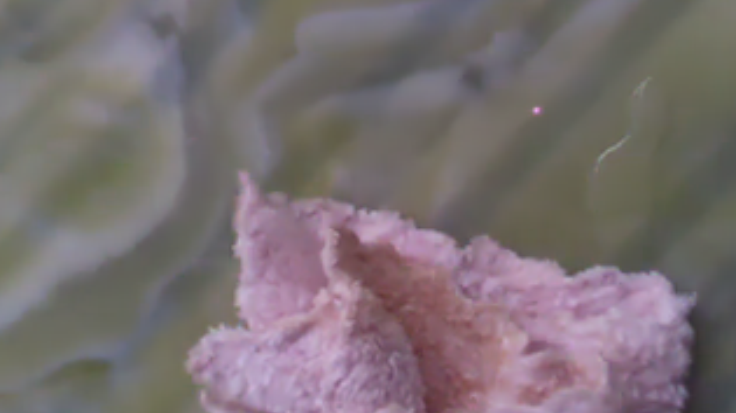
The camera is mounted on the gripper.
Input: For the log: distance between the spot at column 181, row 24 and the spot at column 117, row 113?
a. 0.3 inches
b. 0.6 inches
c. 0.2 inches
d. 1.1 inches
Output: d
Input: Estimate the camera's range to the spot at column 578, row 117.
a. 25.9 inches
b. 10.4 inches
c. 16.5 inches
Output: b
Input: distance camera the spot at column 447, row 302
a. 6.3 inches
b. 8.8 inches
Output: b
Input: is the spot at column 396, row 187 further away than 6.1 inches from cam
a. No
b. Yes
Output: b
